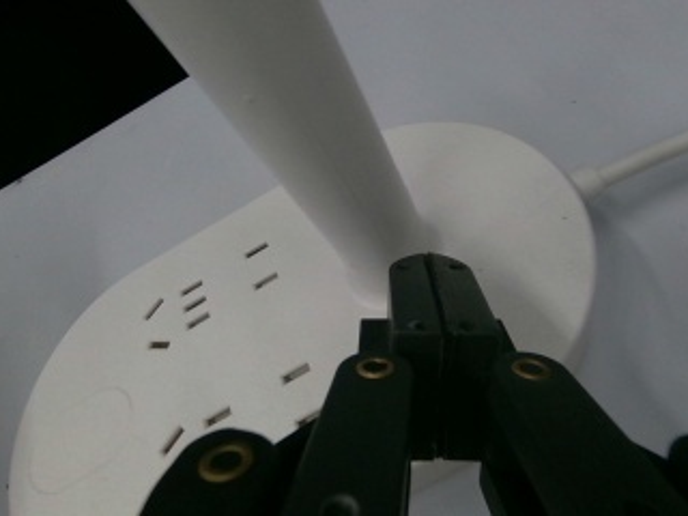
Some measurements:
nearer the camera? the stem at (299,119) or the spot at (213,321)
The stem at (299,119)
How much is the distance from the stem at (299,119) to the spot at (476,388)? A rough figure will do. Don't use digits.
Fifty-one millimetres
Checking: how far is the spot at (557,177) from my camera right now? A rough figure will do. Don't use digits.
One hundred twenty-five millimetres
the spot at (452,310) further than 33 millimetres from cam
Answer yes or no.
Yes
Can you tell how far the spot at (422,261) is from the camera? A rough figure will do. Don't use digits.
Ninety-five millimetres
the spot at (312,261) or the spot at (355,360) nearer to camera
The spot at (355,360)
